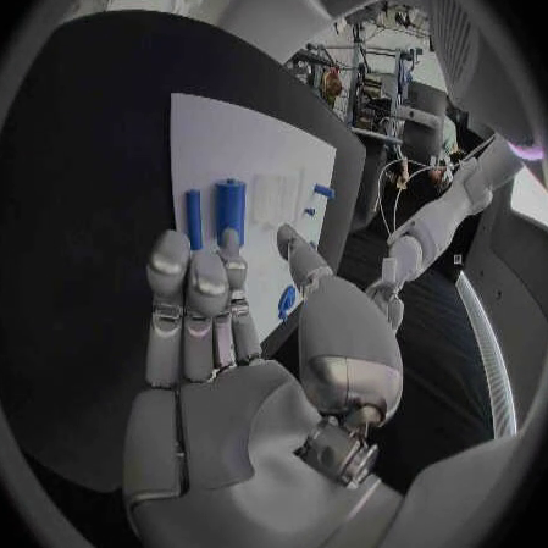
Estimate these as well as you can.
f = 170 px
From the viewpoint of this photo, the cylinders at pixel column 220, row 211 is 16.6 centimetres away.
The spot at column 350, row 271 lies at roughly 173.5 centimetres from the camera.
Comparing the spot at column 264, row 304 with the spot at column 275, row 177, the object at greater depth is the spot at column 264, row 304.
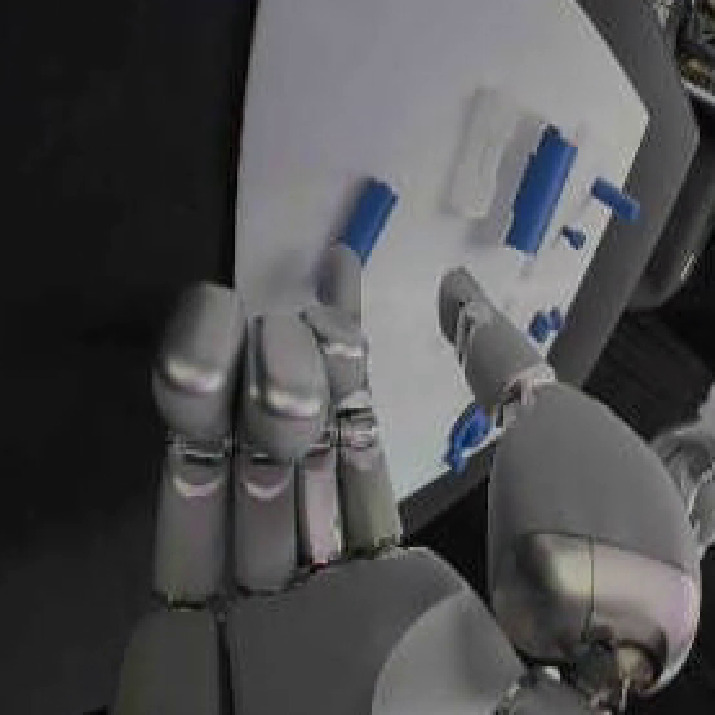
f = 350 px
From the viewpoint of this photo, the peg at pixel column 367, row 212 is 13.8 centimetres away.
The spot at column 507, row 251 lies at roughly 22.4 centimetres from the camera.
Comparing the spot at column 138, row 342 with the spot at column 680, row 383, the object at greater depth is the spot at column 680, row 383.
